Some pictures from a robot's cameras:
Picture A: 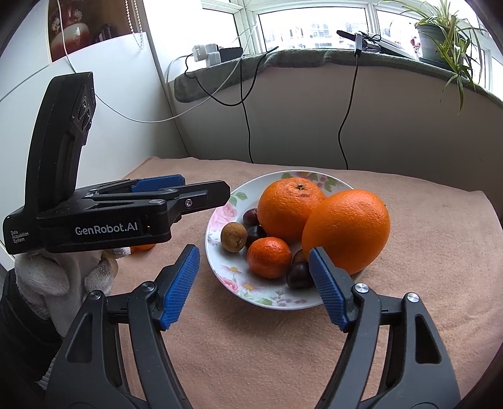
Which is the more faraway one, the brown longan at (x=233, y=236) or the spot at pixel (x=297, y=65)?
the spot at pixel (x=297, y=65)
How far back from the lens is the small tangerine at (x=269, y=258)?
160 mm
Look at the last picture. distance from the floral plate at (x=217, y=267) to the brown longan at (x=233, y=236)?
34 mm
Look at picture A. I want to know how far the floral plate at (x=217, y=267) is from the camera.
171 mm
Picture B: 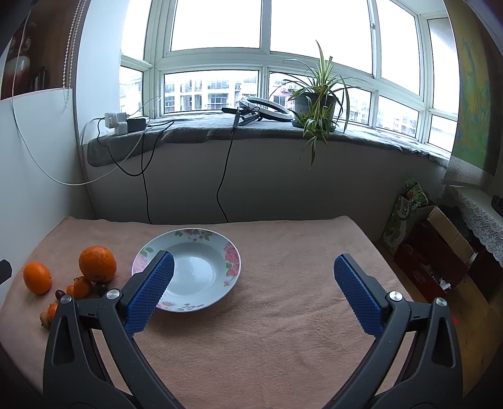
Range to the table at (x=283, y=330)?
211 mm
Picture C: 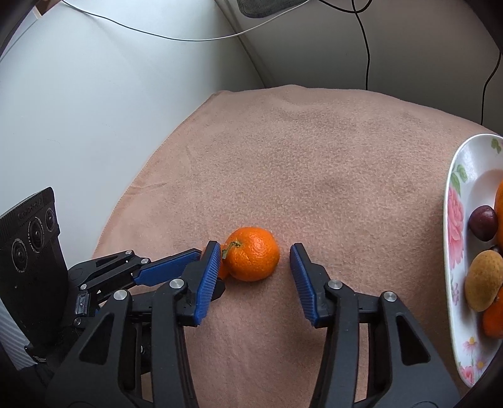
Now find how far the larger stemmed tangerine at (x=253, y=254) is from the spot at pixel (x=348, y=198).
77 mm
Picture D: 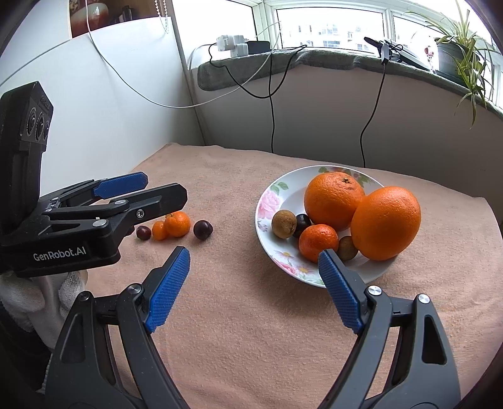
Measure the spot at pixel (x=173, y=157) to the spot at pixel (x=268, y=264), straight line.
352 mm
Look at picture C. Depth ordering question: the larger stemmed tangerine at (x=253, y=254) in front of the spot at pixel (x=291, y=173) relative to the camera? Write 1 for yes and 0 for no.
1
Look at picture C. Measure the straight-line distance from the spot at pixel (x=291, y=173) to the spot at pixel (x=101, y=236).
318 mm
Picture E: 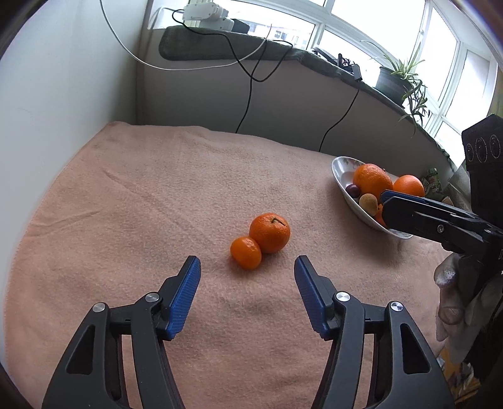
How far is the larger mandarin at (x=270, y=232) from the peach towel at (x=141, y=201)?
131 mm
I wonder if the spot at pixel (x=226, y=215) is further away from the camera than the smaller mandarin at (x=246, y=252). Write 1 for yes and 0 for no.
1
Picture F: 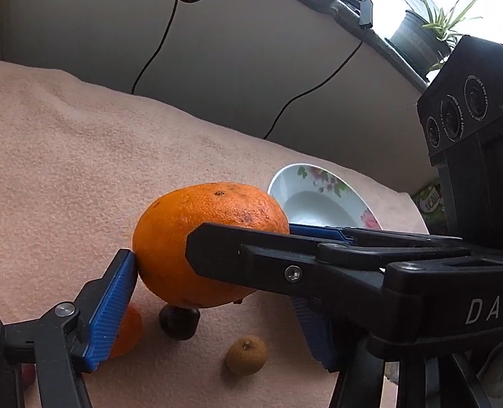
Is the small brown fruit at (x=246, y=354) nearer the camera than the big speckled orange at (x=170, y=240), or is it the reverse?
the big speckled orange
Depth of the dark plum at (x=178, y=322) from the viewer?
146 mm
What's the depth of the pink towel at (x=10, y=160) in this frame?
141 mm
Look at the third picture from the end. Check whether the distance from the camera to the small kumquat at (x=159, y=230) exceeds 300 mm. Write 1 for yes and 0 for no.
0
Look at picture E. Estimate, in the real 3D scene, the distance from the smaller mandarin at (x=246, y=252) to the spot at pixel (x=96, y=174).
202 mm
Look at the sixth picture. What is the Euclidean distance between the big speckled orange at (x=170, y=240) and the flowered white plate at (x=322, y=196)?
226 mm
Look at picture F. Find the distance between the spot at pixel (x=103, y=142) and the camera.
201 mm
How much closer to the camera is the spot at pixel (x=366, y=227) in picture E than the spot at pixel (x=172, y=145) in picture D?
250 mm
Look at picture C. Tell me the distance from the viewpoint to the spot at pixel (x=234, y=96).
298 mm
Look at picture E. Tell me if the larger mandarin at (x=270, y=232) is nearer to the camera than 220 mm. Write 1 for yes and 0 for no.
1
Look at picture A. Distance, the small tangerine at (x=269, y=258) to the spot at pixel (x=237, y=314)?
65 mm
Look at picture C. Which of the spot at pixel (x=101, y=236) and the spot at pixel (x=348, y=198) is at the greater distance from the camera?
the spot at pixel (x=101, y=236)
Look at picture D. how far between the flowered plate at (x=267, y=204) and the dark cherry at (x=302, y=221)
49 mm
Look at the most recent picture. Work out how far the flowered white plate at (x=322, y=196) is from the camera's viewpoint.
301 mm
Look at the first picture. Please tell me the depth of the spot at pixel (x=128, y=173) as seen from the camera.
448 mm
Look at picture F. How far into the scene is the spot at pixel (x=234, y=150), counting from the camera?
289 mm
